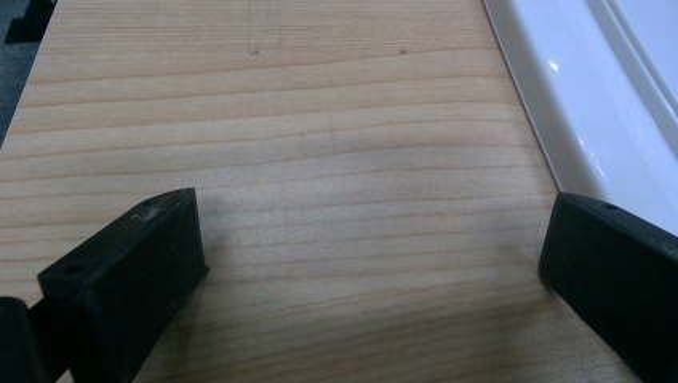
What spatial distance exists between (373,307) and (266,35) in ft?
0.348

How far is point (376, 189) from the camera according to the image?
106 millimetres

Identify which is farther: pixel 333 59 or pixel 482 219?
pixel 333 59

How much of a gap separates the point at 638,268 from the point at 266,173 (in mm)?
92

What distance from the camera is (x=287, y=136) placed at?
0.373ft

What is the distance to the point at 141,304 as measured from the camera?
0.063 metres

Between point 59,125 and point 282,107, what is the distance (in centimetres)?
7.4

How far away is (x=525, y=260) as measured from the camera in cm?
9.7

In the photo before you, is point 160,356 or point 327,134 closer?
point 160,356

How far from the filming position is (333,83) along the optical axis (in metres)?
0.123

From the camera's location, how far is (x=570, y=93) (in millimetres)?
111

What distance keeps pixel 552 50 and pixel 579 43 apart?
13 mm

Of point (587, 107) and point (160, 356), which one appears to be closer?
point (160, 356)

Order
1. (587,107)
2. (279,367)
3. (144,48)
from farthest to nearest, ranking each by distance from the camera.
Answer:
1. (144,48)
2. (587,107)
3. (279,367)

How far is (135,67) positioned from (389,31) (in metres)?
0.096

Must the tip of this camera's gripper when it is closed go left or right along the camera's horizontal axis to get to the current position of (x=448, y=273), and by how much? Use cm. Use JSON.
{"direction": "right", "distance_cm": 2.1}

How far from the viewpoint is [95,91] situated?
0.397 ft

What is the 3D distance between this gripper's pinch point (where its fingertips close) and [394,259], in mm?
21

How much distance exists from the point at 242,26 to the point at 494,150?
10.5 centimetres

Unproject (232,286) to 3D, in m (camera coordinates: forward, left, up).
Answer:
(0.094, 0.029, -0.026)

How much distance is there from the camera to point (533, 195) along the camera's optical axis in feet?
0.346

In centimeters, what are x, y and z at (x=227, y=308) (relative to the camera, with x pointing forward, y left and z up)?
(9.1, 2.9, -3.1)

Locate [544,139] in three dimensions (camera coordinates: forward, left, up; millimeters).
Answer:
(113, -67, 17)

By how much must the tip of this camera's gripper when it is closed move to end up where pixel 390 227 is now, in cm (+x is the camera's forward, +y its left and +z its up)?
(-1.3, -0.5, -0.3)

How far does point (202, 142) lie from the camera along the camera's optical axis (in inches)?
4.43

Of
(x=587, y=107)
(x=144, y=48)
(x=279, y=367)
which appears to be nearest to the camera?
(x=279, y=367)

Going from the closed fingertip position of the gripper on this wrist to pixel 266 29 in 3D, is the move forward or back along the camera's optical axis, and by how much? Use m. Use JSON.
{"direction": "forward", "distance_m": 0.021}
